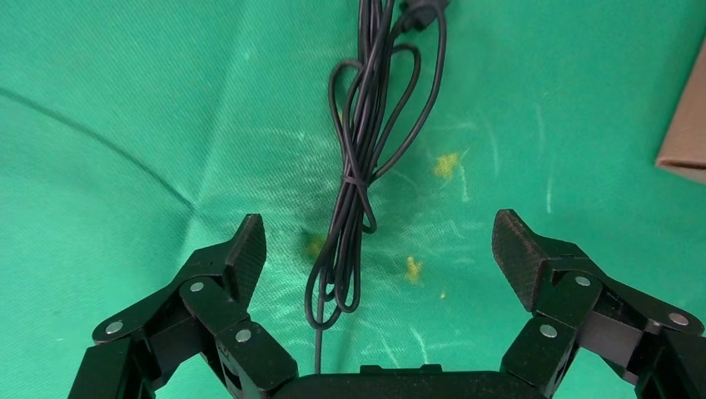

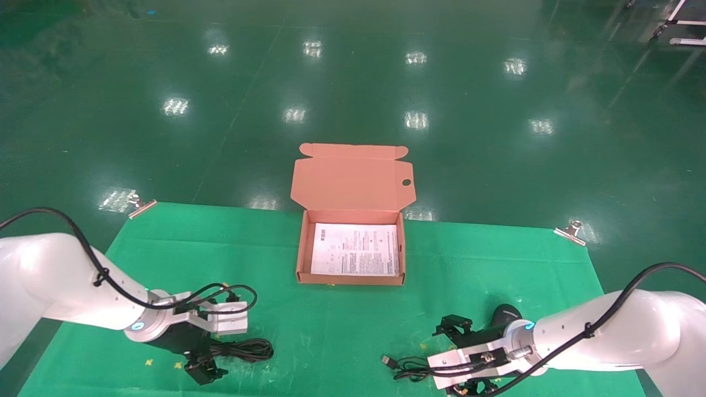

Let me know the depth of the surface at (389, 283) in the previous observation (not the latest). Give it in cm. 19 cm
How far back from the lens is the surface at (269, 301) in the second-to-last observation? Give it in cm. 17 cm
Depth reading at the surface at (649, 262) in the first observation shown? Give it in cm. 24 cm
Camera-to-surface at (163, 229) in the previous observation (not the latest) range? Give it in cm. 15 cm
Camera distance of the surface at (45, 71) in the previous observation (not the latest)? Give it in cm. 13 cm
